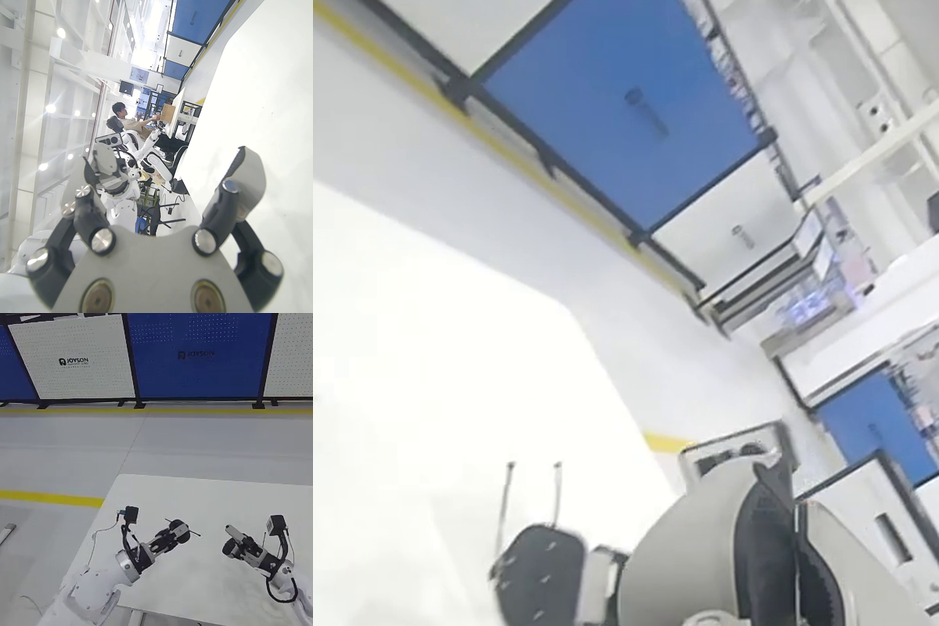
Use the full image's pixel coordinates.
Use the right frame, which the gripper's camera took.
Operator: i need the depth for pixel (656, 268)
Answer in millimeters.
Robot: Somewhere near 2816 millimeters.
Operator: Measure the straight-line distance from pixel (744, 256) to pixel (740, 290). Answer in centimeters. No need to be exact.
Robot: Close to 22 centimeters.
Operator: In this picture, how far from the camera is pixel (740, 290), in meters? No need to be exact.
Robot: I'd estimate 3.11 meters.
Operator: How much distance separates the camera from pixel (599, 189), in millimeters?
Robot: Looks like 2447 millimeters.
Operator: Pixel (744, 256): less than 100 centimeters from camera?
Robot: no
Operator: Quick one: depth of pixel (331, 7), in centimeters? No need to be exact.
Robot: Pixel (331, 7) sits about 187 centimeters away.
